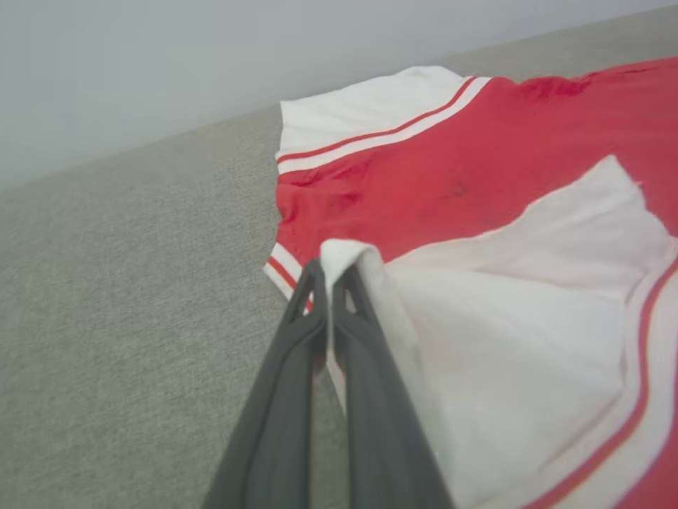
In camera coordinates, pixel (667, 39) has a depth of 30.2 centimeters.
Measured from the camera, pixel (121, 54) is 36.8 centimeters away.
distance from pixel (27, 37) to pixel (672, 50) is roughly 62.5 centimeters
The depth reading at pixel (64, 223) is 22.7 centimeters.
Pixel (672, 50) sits 28.5 centimeters from the camera.
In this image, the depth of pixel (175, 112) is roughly 42.8 centimeters.
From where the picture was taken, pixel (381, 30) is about 43.2 centimeters away.
